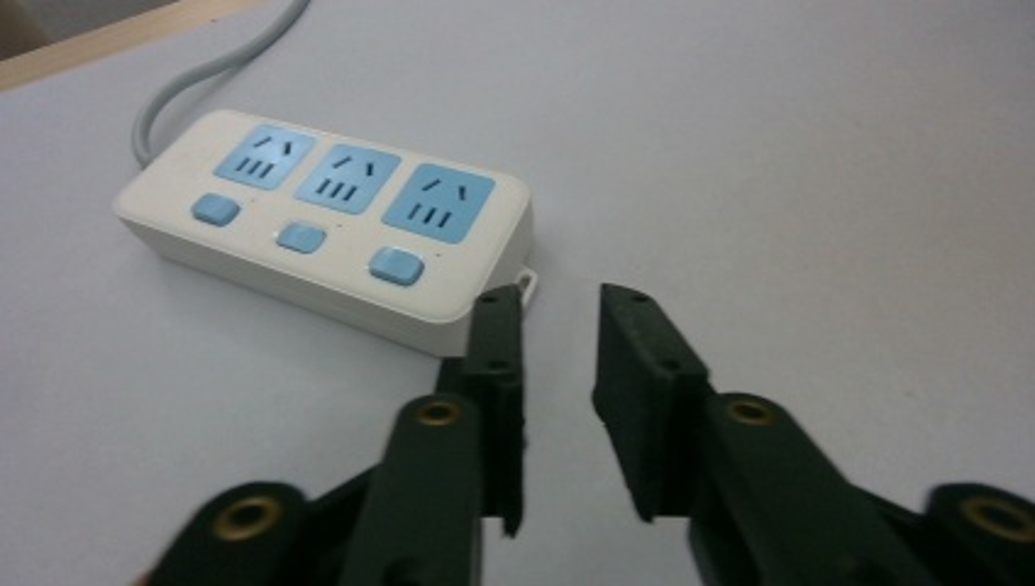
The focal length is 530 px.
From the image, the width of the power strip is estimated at 7.3 cm.
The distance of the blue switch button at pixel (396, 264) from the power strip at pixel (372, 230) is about 2.1 cm.
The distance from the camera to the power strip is 19.7 cm.
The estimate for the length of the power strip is 17.3 cm.
